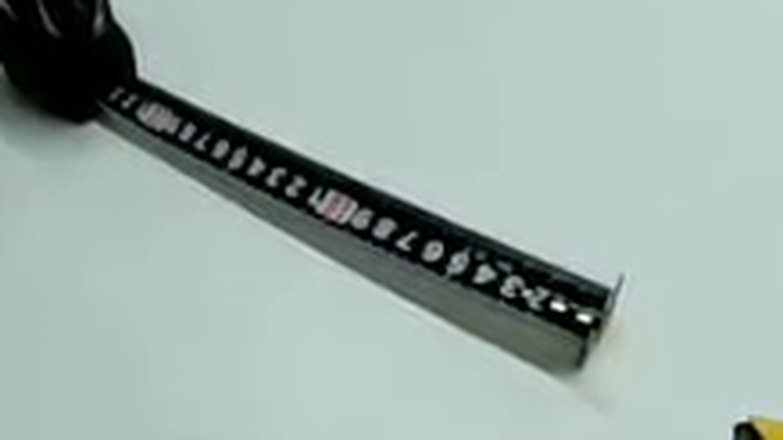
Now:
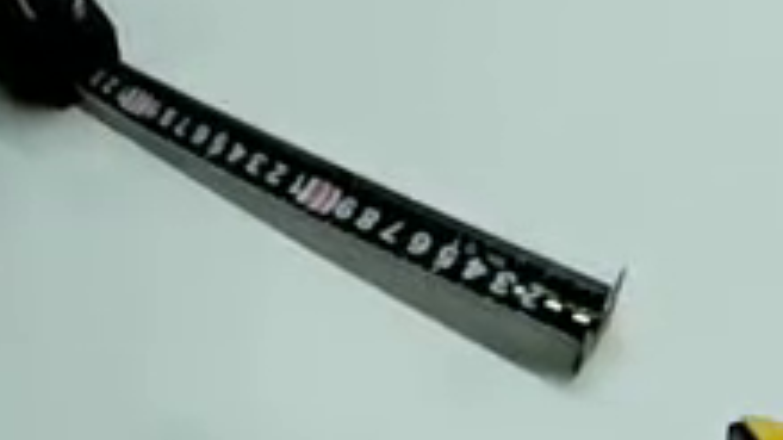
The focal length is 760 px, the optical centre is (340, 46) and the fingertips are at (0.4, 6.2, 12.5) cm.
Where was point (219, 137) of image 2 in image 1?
[239, 152]
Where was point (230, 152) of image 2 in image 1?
[250, 166]
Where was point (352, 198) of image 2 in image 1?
[368, 209]
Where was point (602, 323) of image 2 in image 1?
[603, 324]
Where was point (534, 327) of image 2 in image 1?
[541, 328]
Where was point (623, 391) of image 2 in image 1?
[625, 391]
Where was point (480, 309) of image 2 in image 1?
[491, 311]
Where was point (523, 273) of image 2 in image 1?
[530, 278]
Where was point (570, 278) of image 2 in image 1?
[573, 282]
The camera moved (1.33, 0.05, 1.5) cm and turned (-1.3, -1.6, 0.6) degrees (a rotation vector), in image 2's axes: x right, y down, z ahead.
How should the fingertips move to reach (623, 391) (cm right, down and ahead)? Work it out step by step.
Match in image 1: (625, 391)
Lens distortion: too large to triangulate
Depth by eye ≈ 19.0 cm
Right of the camera ≈ 8.1 cm
Down from the camera ≈ 9.8 cm
Offset = (right, down, depth) − fingertips = (8.1, 9.8, 19.0) − (0.4, 6.2, 12.5) = (7.7, 3.6, 6.5) cm
Is that point where the fingertips would close? no
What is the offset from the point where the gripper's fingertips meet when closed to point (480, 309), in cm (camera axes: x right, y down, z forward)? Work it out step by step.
Match in image 1: (491, 311)
Lens distortion: significant, but it mostly cancels in the depth
Without the rotation = (491, 311) rotated by (1.3, 1.6, -0.6) degrees = (515, 292)
Disparity in x = 515 − 480 = 35 px
Pixels from centre = 515 − 340 = 175 px
Depth = (focal length × move right − pixels from centre × move ahead) / disparity = (760 × 1.33 − 175 × 1.5) / 35 = (1010.8 − 262.5) / 35 = 748.3 / 35 = 21.4 cm
Right of the camera ≈ 4.2 cm
Down from the camera ≈ 7.8 cm
Offset = (right, down, depth) − fingertips = (4.2, 7.8, 21.4) − (0.4, 6.2, 12.5) = (3.8, 1.6, 8.9) cm
Is that point where the fingertips would close? no
